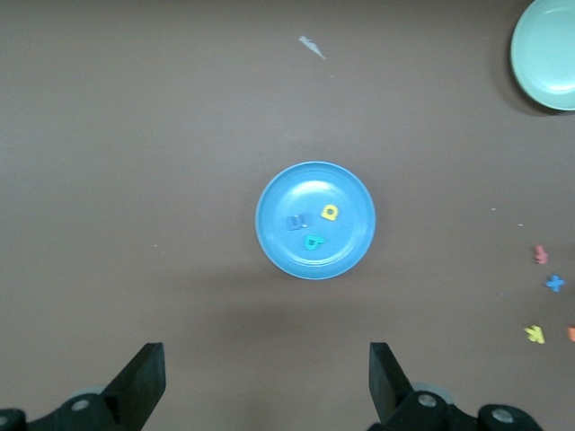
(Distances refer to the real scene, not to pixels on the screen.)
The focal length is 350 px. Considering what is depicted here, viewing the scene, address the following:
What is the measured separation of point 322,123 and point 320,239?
0.646 ft

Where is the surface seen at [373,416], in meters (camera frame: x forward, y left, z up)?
(0.634, -0.152, -0.362)

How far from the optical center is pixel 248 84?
1.908 feet

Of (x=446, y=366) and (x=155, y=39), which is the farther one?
(x=446, y=366)

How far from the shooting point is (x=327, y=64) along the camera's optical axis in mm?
581

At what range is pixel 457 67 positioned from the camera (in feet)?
1.918

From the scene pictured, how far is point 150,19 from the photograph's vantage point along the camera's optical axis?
57.0cm

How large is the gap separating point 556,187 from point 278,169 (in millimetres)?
488

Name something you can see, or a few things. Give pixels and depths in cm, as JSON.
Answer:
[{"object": "blue plate", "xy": [296, 256], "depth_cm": 59.9}]

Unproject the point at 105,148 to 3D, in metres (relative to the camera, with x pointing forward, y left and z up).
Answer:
(0.587, 0.314, 0.120)

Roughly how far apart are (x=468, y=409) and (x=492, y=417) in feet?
2.212

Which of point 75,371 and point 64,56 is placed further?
point 75,371

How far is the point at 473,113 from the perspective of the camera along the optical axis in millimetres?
591

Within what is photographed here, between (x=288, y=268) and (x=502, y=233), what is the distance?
382 mm

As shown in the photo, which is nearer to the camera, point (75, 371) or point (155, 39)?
point (155, 39)

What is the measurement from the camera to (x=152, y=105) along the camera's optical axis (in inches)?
22.92

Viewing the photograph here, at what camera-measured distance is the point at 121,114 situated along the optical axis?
0.583 meters

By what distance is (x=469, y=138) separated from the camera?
1.952 ft
